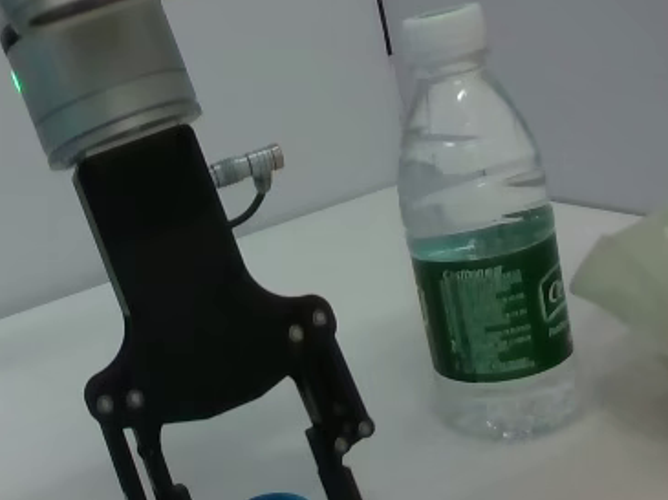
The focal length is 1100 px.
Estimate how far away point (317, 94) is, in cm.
91.4
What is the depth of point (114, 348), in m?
0.709
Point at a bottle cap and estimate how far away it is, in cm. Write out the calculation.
Pixel: (443, 35)
Edges: (405, 46), (484, 28)
Size in pixels = √((484 − 405)² + (46 − 28)²) = 81 px
Actual size ≈ 3.1 cm
Depth = focal length × actual size / size in pixels = 1100 × 3.1 / 81 = 42.1 cm
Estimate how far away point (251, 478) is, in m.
0.488
